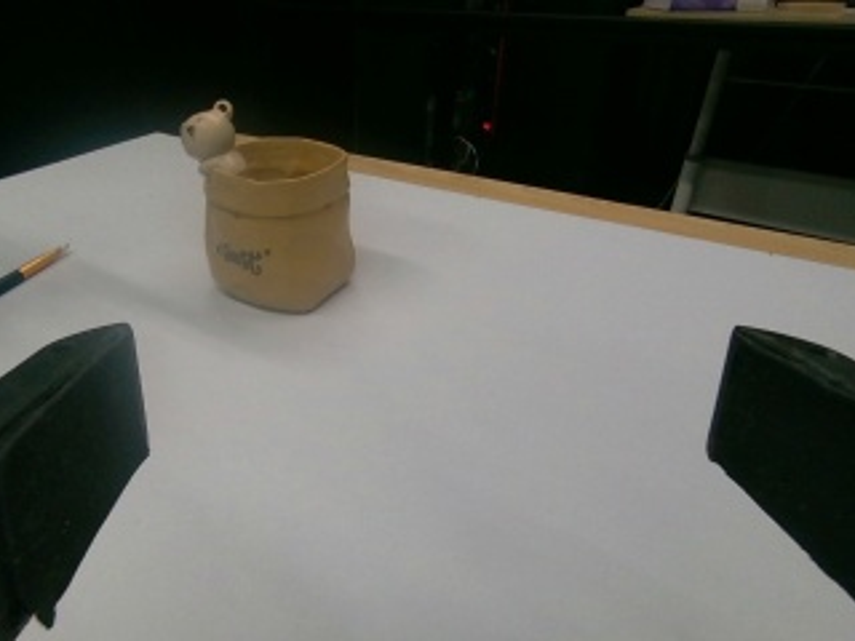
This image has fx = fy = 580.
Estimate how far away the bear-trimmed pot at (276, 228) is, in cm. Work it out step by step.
Real span ≈ 8.0 cm
Edge pixels: (204, 219), (348, 188)
Span in pixels = √((348 - 204)² + (219 - 188)²) = 147 px
Distance = focal length · real span / span in pixels = 580 · 8.0 / 147 = 31.6 cm
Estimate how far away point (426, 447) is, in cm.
23.2
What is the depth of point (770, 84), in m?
1.372
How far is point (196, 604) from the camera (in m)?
0.178
